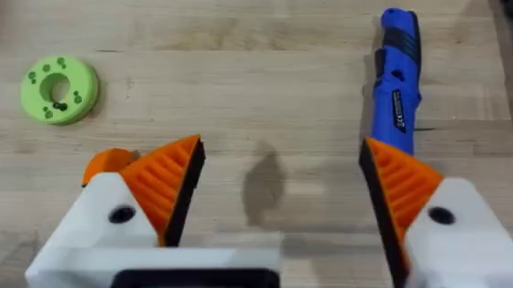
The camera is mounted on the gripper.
Q: Estimate how far the green disc at (59, 90) lies from the screwdriver at (394, 79) in the physical scene. In cm, please.
A: approx. 41.6cm
Q: Find the true width of the green disc at (59, 90). In cm, please.
A: approx. 9.3cm
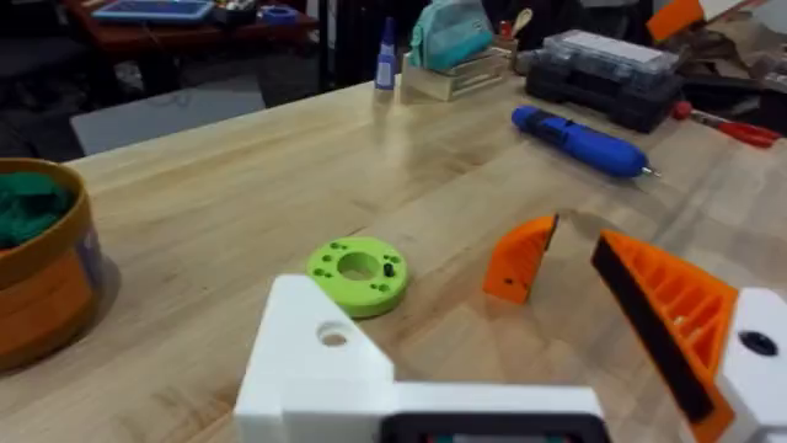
Q: Find the true width of the wedge at (519, 257). In cm, please.
A: approx. 3.9cm
